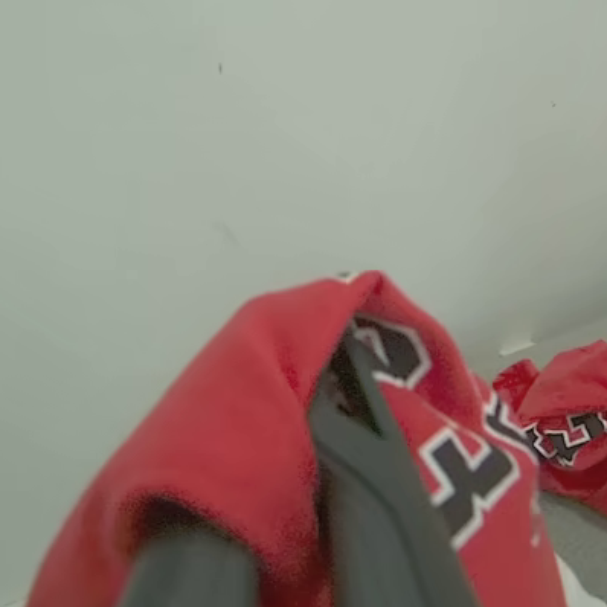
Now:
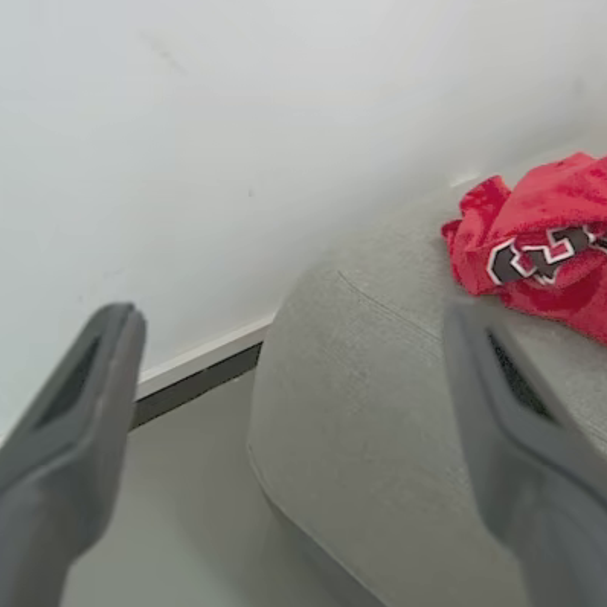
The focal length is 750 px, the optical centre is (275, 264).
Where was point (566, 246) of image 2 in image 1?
[583, 431]
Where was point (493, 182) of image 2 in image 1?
[523, 364]
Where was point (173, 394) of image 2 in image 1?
hidden
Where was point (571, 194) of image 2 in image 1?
[586, 381]
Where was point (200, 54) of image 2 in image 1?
[266, 240]
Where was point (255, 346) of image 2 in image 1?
hidden
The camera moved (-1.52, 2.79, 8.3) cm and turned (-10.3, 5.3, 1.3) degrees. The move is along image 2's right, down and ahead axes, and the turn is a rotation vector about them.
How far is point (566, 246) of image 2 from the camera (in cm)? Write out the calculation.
In image 1: (583, 431)
Lens distortion: small
With the camera's turn undone = (583, 431) rotated by (10.3, -5.3, -1.3) degrees = (501, 285)
Parallax in x = 501 - 566 = -65 px
Pixels from centre = 501 - 275 = 226 px
Depth = (focal length × move right - pixels from centre × move ahead) / parallax = (750 × (-1.52) - 226 × 8.3) / (-65) = (-1140 - 1875.8) / (-65) = -3015.8 / (-65) = 46.4 cm
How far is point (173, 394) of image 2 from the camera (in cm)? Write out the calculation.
In image 1: hidden, so can't triangulate
Depth ≈ 86.7 cm
